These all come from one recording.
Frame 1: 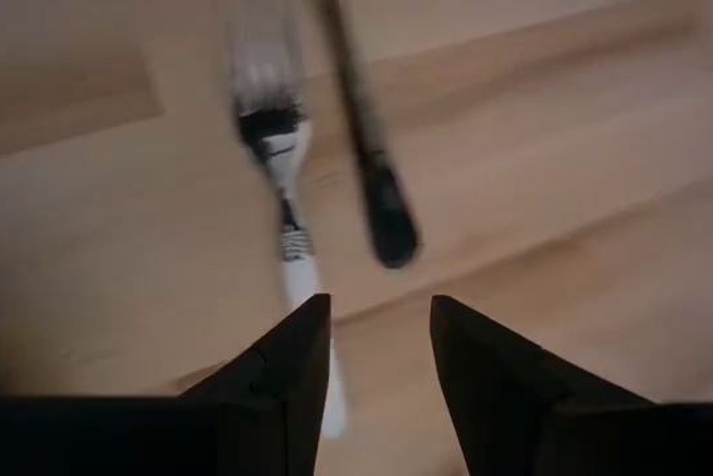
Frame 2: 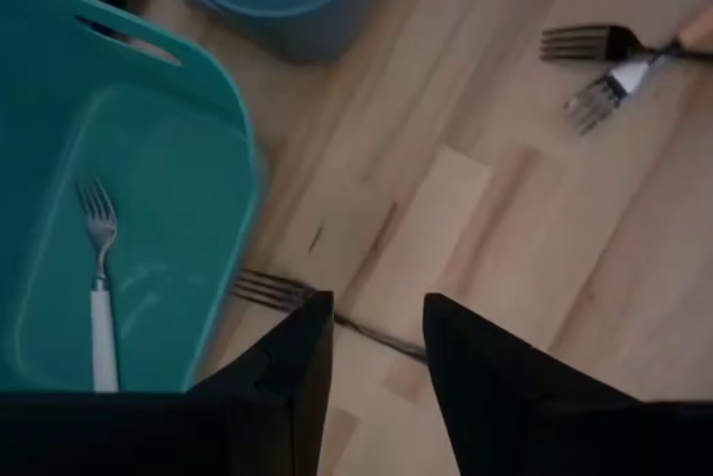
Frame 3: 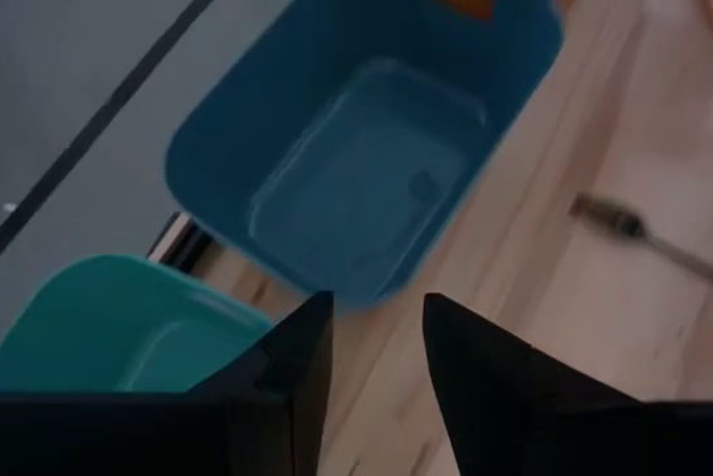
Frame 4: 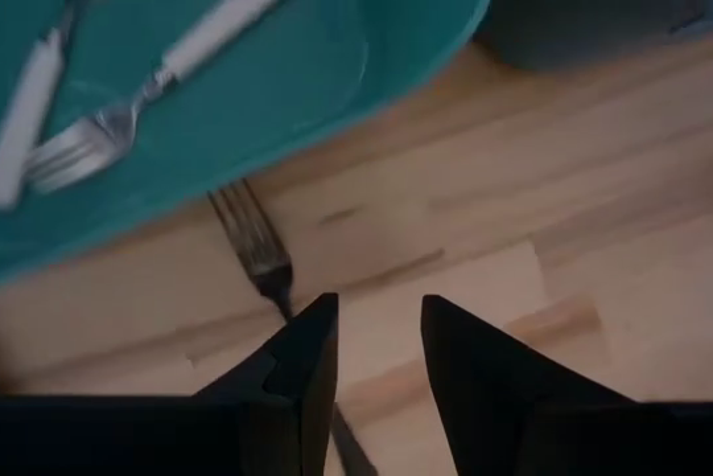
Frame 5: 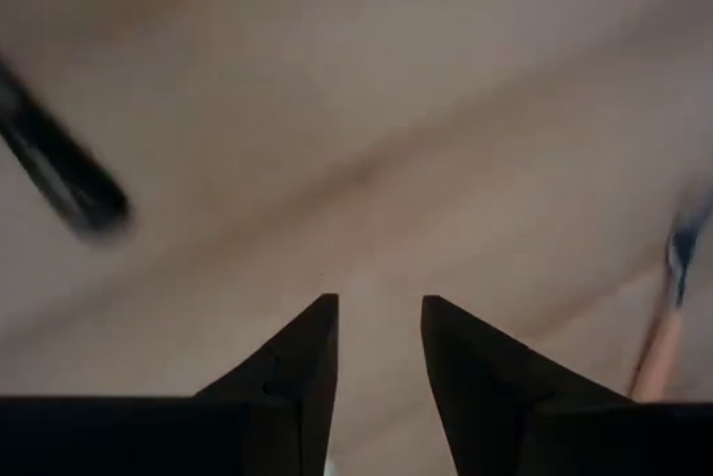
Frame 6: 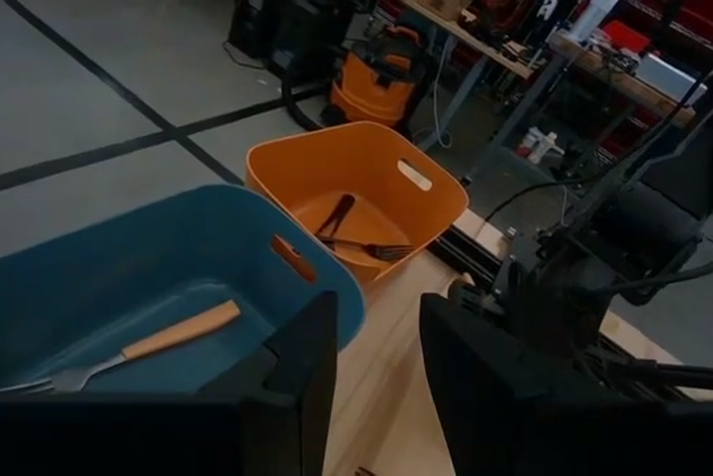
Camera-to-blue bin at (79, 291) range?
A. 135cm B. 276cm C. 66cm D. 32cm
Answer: D
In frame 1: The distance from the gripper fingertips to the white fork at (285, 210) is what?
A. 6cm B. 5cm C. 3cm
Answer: A
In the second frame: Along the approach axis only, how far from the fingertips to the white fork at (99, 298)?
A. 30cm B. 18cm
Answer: B
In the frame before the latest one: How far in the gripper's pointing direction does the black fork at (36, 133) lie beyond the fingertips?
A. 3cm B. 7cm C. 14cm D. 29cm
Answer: A
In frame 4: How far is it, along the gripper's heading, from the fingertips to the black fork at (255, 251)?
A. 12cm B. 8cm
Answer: A
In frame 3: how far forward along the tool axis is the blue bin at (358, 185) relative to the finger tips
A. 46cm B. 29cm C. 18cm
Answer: B
